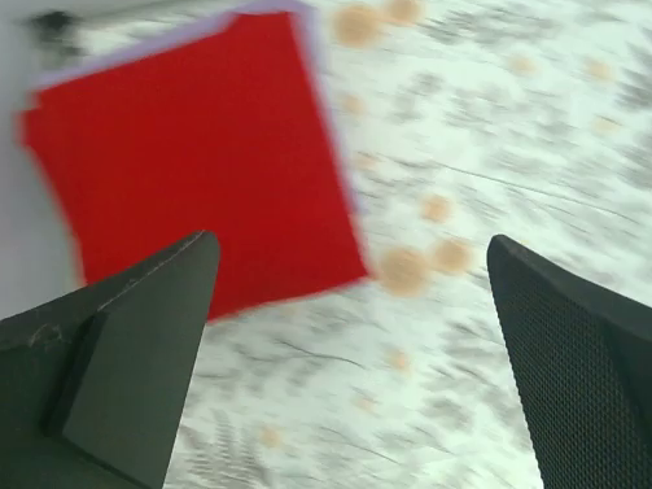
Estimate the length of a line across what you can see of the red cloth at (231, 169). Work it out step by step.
Actual size ≈ 21.1 cm
Endpoints: (70, 223), (328, 137)
Size in the image = √((328 - 70)² + (223 - 137)²) = 272 px
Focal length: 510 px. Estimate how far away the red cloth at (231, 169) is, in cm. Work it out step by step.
Distance from the camera = focal length × actual size / size in the image = 510 × 21.1 / 272 = 39.6 cm
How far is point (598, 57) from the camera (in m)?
0.40
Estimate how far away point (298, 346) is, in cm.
39.5
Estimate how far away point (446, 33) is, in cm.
40.9
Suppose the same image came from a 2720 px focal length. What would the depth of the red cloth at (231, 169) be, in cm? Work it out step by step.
Distance from the camera = focal length × actual size / size in the image = 2720 × 21.1 / 272 = 211.0 cm
